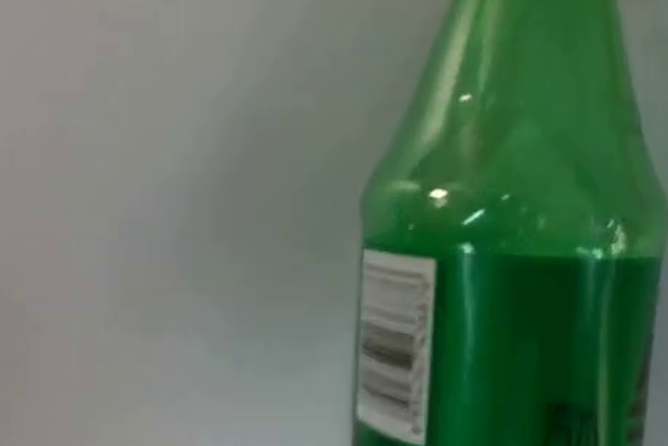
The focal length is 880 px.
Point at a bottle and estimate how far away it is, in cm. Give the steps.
Location: (511, 374)
Edge pixels: (361, 281), (658, 294)
Span in pixels = √((658 - 361)² + (294 - 281)²) = 297 px
Actual span ≈ 5.8 cm
Distance from the camera = focal length × actual span / span in pixels = 880 × 5.8 / 297 = 17.2 cm
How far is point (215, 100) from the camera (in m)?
0.21
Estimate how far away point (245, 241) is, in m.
0.22
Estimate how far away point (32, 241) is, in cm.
21.6
